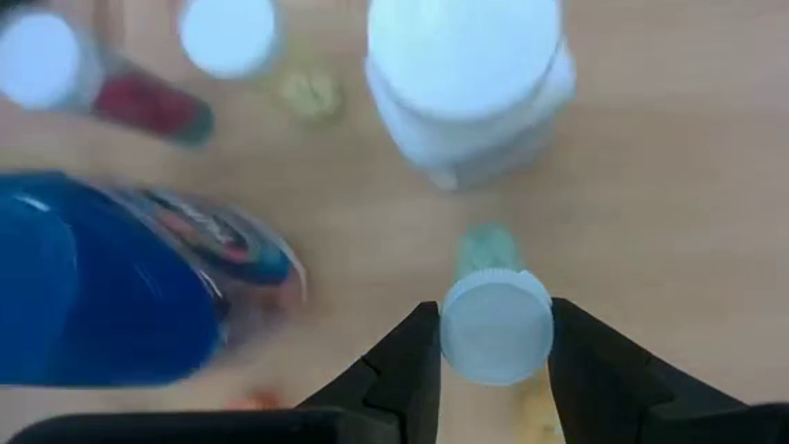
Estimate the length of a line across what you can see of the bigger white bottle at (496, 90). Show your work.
Actual size ≈ 5.1 cm
Endpoints: (370, 90), (574, 90)
Size in the image = 574 - 370 = 204 px
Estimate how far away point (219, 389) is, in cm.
18.2
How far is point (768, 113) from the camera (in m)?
0.16
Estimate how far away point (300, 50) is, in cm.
17.8
